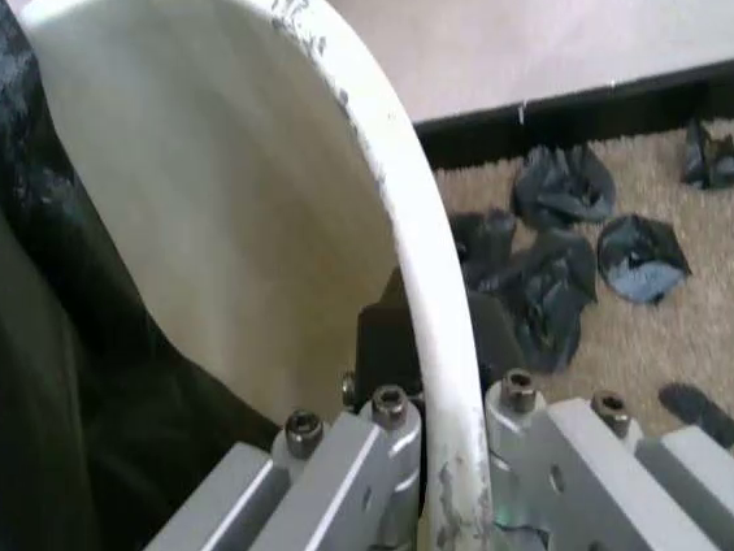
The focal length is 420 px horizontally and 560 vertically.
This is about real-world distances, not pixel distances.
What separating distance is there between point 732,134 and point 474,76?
0.759 ft

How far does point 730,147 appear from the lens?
13.99 inches

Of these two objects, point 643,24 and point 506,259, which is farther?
point 506,259

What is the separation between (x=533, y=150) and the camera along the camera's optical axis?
416 mm

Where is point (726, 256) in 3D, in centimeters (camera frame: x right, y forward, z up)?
(30.1, 34.5, 1.2)

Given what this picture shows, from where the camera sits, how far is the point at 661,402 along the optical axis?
32.5cm

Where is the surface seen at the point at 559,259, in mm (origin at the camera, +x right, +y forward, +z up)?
(178, 388, 11)

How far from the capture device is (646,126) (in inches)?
15.06

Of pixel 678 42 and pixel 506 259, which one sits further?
pixel 506 259

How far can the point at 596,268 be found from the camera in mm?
381

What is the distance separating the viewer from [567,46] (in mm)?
327

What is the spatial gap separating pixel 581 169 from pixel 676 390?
6.62 inches

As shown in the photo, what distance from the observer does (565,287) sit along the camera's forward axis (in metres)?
0.378

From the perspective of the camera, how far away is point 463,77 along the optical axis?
356 millimetres

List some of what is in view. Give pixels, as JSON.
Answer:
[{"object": "bag", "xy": [39, 363]}]

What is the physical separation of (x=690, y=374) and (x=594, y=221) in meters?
0.125

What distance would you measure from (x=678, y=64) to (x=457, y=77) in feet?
0.572
